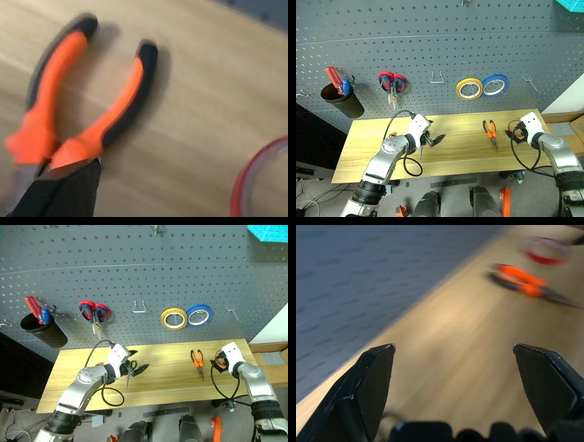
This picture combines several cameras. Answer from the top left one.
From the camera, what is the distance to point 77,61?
0.210 meters

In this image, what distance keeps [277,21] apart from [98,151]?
140 mm

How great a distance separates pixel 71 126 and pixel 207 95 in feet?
0.263

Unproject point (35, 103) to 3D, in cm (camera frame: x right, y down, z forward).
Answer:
(-5.4, -0.2, 18.5)

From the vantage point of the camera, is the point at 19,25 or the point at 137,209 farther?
the point at 19,25

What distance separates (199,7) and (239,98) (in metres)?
0.067

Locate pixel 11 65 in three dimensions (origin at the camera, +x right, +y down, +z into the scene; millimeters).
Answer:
(-72, -23, 206)

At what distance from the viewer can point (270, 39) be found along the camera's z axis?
0.228 m

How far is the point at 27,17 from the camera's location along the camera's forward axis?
0.220m

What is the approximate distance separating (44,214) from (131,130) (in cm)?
12.7

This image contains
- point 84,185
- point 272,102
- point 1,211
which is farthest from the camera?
point 272,102

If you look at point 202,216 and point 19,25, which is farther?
point 19,25

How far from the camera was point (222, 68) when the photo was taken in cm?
21.7

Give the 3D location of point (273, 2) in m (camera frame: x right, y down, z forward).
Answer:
(0.080, -0.065, 0.211)

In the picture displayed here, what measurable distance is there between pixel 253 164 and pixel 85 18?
0.428 feet

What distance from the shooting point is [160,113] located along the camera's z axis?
202mm

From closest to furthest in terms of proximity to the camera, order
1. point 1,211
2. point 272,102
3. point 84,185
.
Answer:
point 84,185 < point 1,211 < point 272,102

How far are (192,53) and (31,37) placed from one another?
0.313 ft

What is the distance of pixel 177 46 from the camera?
8.70 inches

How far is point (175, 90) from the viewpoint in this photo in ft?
0.686

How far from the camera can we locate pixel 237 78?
0.707 feet

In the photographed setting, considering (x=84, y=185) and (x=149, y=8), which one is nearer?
(x=84, y=185)

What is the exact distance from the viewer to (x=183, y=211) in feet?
0.596
